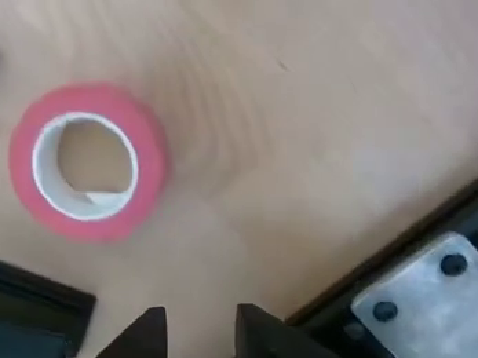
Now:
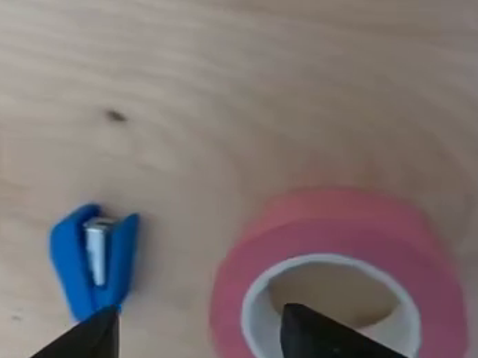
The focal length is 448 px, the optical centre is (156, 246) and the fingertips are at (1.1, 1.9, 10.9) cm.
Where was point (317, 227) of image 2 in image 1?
[103, 98]
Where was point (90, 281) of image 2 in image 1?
out of view
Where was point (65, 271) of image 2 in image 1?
out of view
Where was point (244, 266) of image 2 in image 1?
[49, 107]
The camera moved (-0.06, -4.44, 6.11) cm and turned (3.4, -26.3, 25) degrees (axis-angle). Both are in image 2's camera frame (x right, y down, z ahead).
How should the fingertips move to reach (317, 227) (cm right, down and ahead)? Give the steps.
Same point in image 1: (103, 98)
Lens distortion: small
With the camera's turn undone = (103, 98) rotated by (-3.4, 26.3, -25) degrees = (253, 115)
Disparity in y = 115 - 227 = -112 px
Pixels from centre = 115 - 246 = -131 px
Depth = (focal length × move down - pixels from centre × move ahead) / disparity = (448 × (-4.44) - (-131) × 6.11) / (-112) = (-1989.12 - (-800.41)) / (-112) = -1188.71 / (-112) = 10.6 cm
Right of the camera = (x - centre x) × depth / focal length = (317 - 156) × 10.6 / 448 = 3.8 cm
Down from the camera = (y - centre y) × depth / focal length = (227 - 246) × 10.6 / 448 = -0.4 cm
Offset = (right, down, depth) - fingertips = (3.8, -0.4, 10.6) - (1.1, 1.9, 10.9) = (2.7, -2.3, -0.3) cm
Between the fingers? no
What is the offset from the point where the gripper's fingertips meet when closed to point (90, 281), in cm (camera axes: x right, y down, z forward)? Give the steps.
Same point in image 1: out of view, so can't triangulate
Estimated depth ≈ 14.6 cm
Right of the camera = (x - centre x) × depth / focal length = (90 - 156) × 14.6 / 448 = -2.2 cm
Down from the camera = (y - centre y) × depth / focal length = (281 - 246) × 14.6 / 448 = 1.1 cm
Offset = (right, down, depth) - fingertips = (-2.2, 1.1, 14.6) - (1.1, 1.9, 10.9) = (-3.3, -0.8, 3.7) cm
Between the fingers? no
